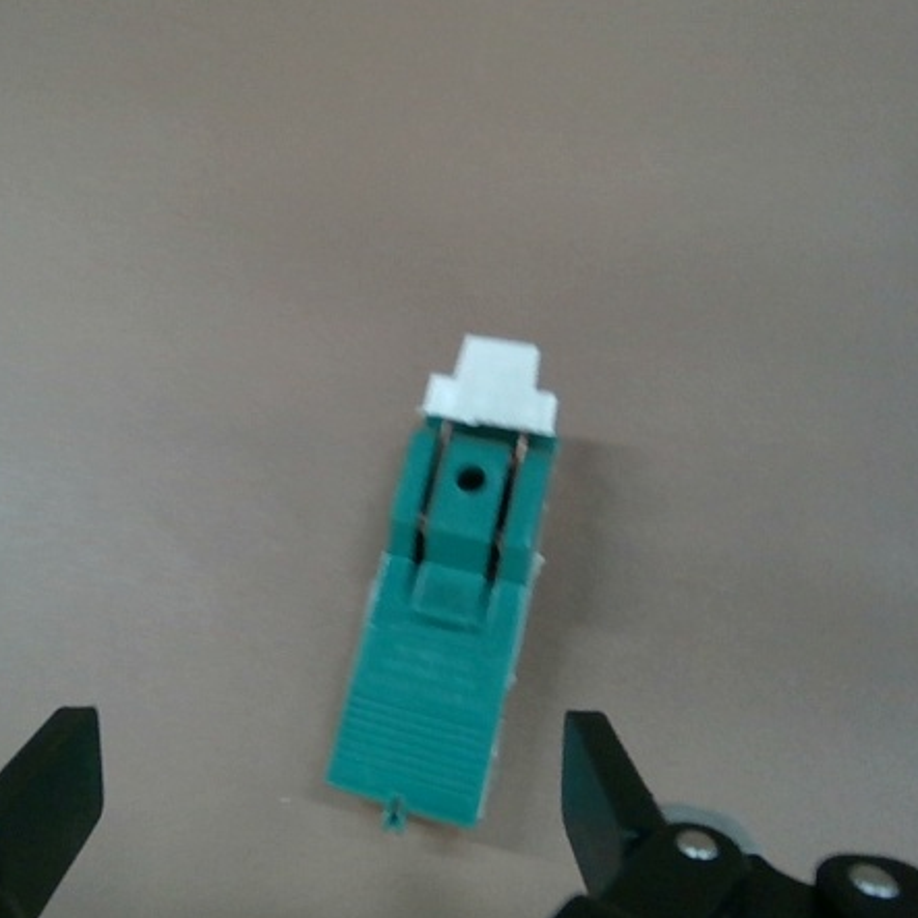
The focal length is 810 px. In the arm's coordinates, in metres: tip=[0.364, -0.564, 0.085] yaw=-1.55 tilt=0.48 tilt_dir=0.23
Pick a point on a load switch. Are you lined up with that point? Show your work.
Load switch: pixel (459, 612)
Where the gripper would land: (368, 762)
Error right in the picture ≈ 0.027 m
Error up in the picture ≈ 0.039 m
Picture right, in the arm's axes = (cos(yaw), sin(yaw)) = (cos(-1.55), sin(-1.55)) = (0.021, -1.000)
Picture up, in the arm's axes = (-sin(yaw), cos(yaw)) = (1.000, 0.021)
Move = error right × picture right + error up × picture up = 0.027 × (0.021, -1.000) + 0.039 × (1.000, 0.021) = (0.040, -0.026) m
New position = tip + move = (0.364, -0.564) + (0.040, -0.026) = (0.404, -0.590) m
Length of the move = √(0.040² + (-0.026)²) = 0.048 m
Lined up (within 0.02 m)? 0.048 ≥ 0.02, so no
